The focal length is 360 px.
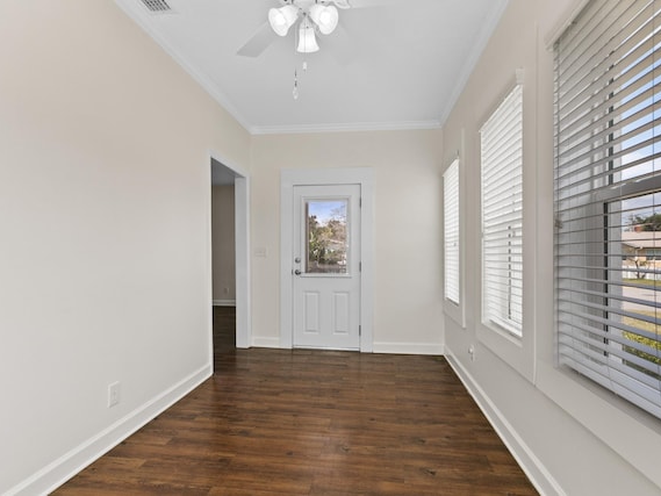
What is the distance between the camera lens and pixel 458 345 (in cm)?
338

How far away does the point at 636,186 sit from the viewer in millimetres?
1153

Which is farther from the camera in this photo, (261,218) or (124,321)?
(261,218)

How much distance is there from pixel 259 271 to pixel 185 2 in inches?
108

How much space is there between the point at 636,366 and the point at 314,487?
1.47 m

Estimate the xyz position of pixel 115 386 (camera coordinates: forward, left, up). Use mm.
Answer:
(2159, 1262, -812)

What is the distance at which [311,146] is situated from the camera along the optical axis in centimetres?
423

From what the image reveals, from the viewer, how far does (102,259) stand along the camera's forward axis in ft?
6.72

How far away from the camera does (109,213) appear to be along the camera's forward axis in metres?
2.10

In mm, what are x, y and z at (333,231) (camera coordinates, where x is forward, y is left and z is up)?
(4219, -43, 190)

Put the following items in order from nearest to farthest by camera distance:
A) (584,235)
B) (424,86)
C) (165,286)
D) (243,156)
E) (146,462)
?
1. (584,235)
2. (146,462)
3. (165,286)
4. (424,86)
5. (243,156)

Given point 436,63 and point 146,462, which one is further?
point 436,63

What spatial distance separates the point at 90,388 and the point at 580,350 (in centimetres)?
237

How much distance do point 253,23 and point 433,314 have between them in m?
3.24

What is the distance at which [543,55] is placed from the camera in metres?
1.65

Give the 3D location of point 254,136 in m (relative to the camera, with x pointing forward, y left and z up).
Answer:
(4.33, 0.90, 1.33)

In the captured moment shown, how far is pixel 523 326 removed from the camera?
1841mm

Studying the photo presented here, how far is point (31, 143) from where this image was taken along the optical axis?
5.41 feet

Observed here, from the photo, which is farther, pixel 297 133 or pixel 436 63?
pixel 297 133

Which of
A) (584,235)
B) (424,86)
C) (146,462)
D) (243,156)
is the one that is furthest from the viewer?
(243,156)

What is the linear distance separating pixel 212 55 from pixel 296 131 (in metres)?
1.56

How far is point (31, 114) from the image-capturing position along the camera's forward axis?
1.65m

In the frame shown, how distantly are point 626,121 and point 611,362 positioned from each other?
0.82 m
